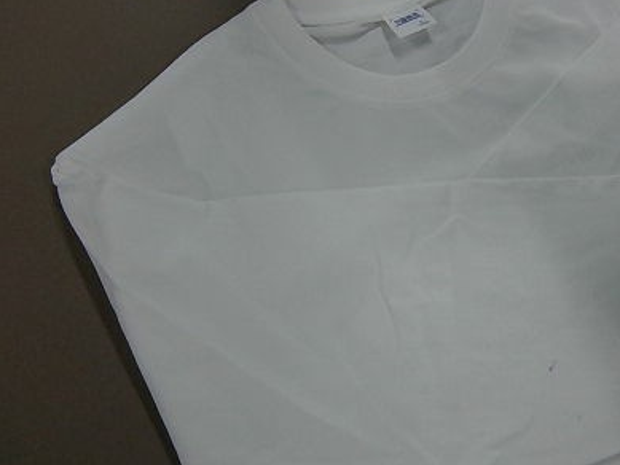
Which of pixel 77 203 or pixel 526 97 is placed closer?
pixel 77 203

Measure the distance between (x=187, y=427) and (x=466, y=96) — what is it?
271 millimetres

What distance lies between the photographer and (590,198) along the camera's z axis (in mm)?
472

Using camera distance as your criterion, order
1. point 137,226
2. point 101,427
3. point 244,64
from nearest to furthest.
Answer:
point 101,427
point 137,226
point 244,64

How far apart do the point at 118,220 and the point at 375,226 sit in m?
0.152

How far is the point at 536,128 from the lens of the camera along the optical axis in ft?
1.592

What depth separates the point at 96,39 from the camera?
0.485m

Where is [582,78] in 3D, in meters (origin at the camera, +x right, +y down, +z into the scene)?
(0.190, -0.107, 0.499)

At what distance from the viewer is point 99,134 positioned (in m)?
0.464

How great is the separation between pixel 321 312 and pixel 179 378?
0.086 m

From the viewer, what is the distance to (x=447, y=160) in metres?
0.474

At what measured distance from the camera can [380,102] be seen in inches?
19.07

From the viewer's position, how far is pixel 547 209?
1.534 feet

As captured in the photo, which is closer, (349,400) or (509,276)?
(349,400)

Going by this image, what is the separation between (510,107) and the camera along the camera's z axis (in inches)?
19.25

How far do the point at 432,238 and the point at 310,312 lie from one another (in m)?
0.089

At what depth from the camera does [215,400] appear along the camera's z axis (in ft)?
1.381

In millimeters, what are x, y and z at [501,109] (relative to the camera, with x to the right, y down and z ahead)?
(129, -83, 488)

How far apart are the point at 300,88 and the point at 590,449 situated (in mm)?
284

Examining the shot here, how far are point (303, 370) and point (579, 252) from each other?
0.189 meters

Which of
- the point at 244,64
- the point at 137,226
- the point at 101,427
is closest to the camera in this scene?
the point at 101,427

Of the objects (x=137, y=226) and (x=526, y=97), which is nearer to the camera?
(x=137, y=226)

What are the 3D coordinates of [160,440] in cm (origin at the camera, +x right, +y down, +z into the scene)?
(-8.0, 11.1, 41.5)
